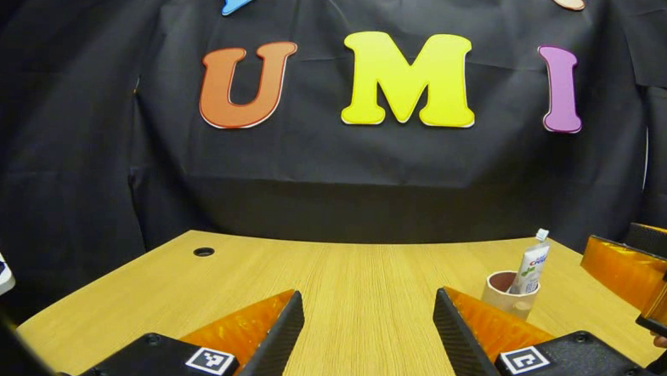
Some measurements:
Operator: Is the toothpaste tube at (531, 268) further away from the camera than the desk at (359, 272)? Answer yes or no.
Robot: No
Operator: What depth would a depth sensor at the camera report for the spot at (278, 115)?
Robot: 24.1 inches
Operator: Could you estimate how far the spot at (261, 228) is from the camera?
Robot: 26.8 inches
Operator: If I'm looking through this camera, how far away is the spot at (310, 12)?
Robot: 20.9 inches
